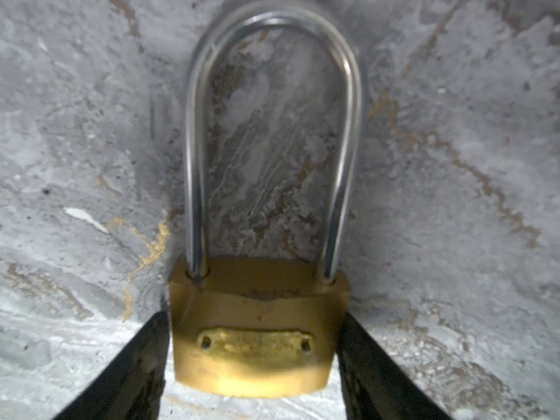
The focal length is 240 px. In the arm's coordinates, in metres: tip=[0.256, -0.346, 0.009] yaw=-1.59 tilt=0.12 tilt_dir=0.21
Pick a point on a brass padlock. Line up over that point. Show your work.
Brass padlock: pixel (249, 346)
Where the gripper would land: (250, 328)
Gap right in the picture ≈ 0.001 m
Gap up in the picture ≈ 0.008 m (measured in the arm's xy plane; from this camera angle, the point appears below the landing spot)
Picture right, in the arm's axes = (cos(yaw), sin(yaw)) = (cos(-1.59), sin(-1.59)) = (-0.019, -1.000)
Picture up, in the arm's axes = (-sin(yaw), cos(yaw)) = (1.000, -0.019)
Move = gap right · picture right + gap up · picture up = 0.001 · (-0.019, -1.000) + 0.008 · (1.000, -0.019) = (0.008, -0.001) m
Target = tip + move = (0.256, -0.346) + (0.008, -0.001) = (0.264, -0.347) m
Length of the move = √(0.008² + (-0.001)²) = 0.008 m
Lined up to begin with (within 0.02 m)? 0.008 < 0.02, so yes
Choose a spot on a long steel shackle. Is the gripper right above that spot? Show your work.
Long steel shackle: pixel (272, 24)
Where the gripper would land: (250, 328)
Gap right in the picture ≈ 0.006 m
Gap up in the picture ≈ 0.094 m
Picture right, in the arm's axes = (cos(yaw), sin(yaw)) = (cos(-1.59), sin(-1.59)) = (-0.019, -1.000)
Picture up, in the arm's axes = (-sin(yaw), cos(yaw)) = (1.000, -0.019)
Move = gap right · picture right + gap up · picture up = 0.006 · (-0.019, -1.000) + 0.094 · (1.000, -0.019) = (0.094, -0.008) m
Target = tip + move = (0.256, -0.346) + (0.094, -0.008) = (0.350, -0.354) m
Length of the move = √(0.094² + (-0.008)²) = 0.094 m
Lined up (within 0.02 m)? 0.094 ≥ 0.02, so no
